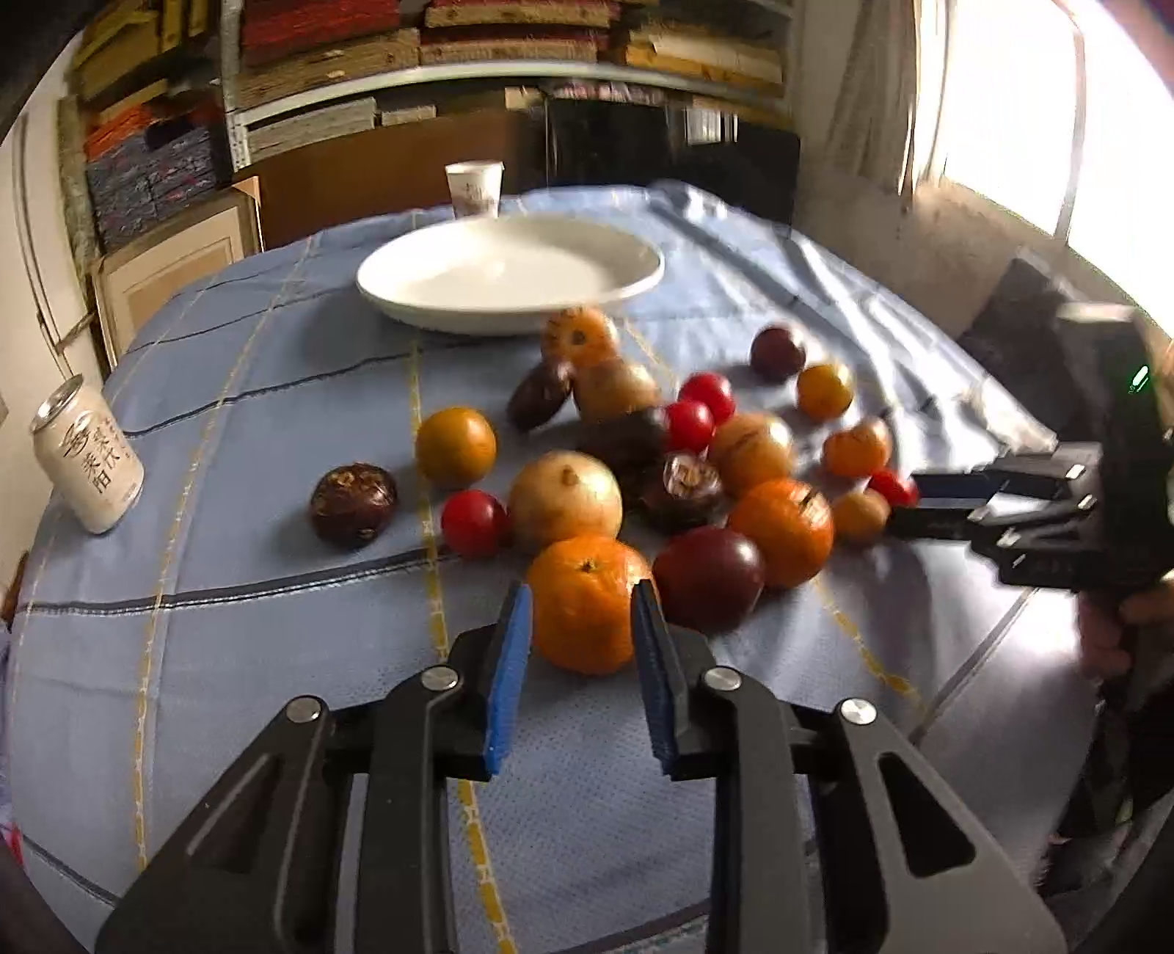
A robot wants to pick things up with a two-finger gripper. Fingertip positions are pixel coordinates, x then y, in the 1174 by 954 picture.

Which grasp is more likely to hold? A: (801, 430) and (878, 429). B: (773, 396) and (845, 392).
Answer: B

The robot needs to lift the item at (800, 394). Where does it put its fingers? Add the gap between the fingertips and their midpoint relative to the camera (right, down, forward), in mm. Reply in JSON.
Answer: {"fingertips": [[769, 393], [866, 413]], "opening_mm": 75, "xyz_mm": [155, -52, 260]}

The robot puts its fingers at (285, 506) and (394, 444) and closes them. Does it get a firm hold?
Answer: No

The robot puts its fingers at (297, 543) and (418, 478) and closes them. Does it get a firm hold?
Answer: Yes

